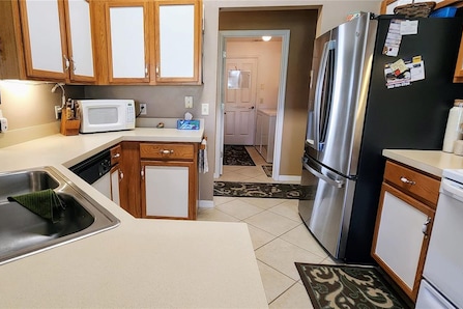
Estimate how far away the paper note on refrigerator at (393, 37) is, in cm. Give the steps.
Edges: (397, 19), (389, 56)
Physical size ≈ 23.2 cm
Size in pixels = √((397 - 389)² + (56 - 19)²) = 38 px
Focal length ≈ 280 px
Distance from the camera = focal length · physical size / size in pixels = 280 · 23.2 / 38 = 170.9 cm
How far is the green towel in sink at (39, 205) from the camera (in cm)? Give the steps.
Edges: (13, 195), (60, 219)
Physical size ≈ 19.5 cm
Size in pixels = √((60 - 13)² + (219 - 195)²) = 53 px
Distance from the camera = focal length · physical size / size in pixels = 280 · 19.5 / 53 = 103.0 cm
